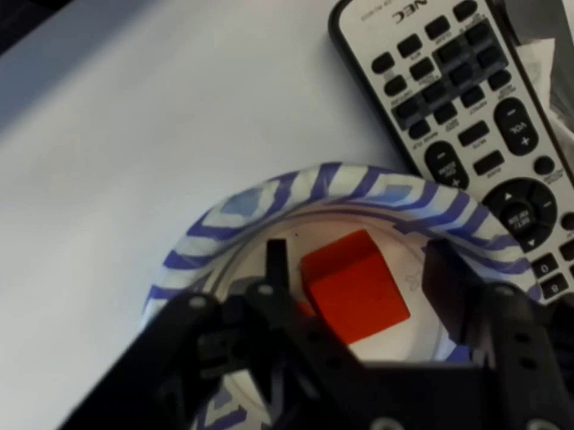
In camera coordinates, the red block at x=358, y=292 has a depth of 17 centimeters.
The distance from the camera to the surface at x=107, y=224 is 18 centimeters.
The straight-line distance between the surface at x=161, y=179 and the patterned bowl at x=322, y=181 is 7 centimeters.
Along the camera's viewing axis, the patterned bowl at x=322, y=181 is 14 centimeters out.
